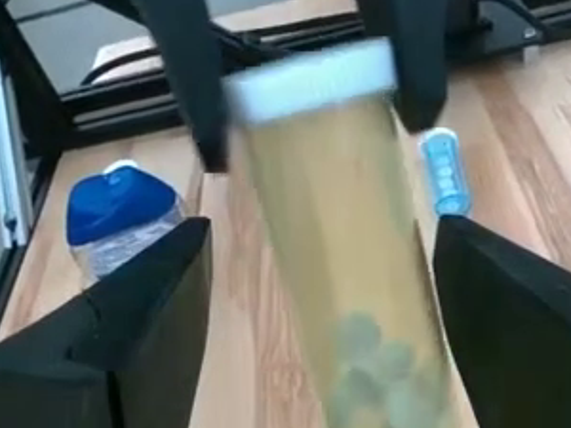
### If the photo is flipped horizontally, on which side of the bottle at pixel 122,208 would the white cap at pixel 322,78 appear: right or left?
Left

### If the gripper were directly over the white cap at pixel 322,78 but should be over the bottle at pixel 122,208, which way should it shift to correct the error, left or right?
Left

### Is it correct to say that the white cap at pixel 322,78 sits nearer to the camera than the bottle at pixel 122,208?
Yes

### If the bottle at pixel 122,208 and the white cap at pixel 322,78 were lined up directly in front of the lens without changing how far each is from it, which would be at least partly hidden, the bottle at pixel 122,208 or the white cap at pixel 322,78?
The bottle

